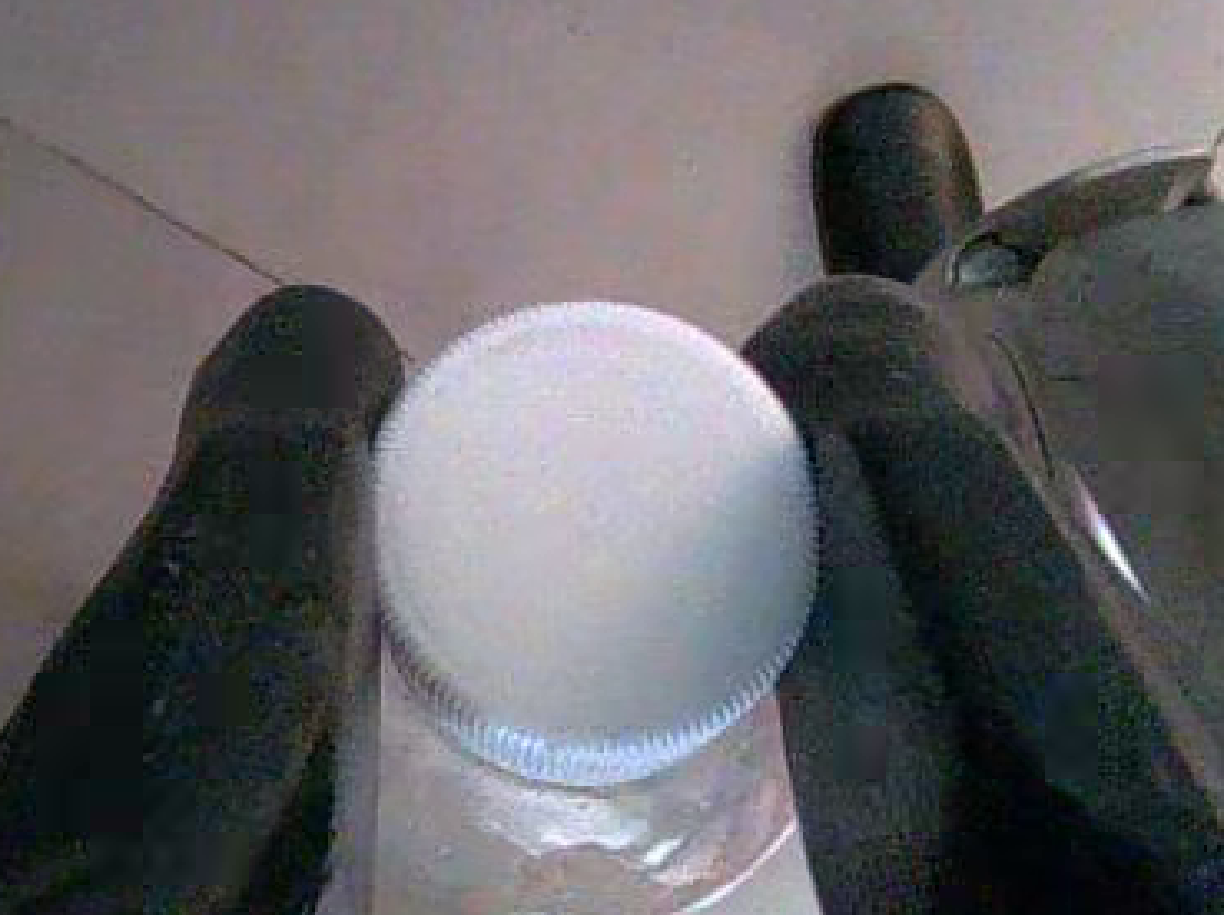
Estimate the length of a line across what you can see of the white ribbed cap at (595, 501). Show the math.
True span ≈ 2.9 cm
Edges: (595, 303), (595, 784)
Apparent span = 784 − 303 = 481 px
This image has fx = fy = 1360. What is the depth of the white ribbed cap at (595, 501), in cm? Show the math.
Distance = focal length × true span / apparent span = 1360 × 2.9 / 481 = 8.2 cm
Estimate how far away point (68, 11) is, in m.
0.666
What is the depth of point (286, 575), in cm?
6.7
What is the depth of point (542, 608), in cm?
7.9
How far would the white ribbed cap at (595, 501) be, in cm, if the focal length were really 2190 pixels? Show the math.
Distance = focal length × true span / apparent span = 2190 × 2.9 / 481 = 13.2 cm
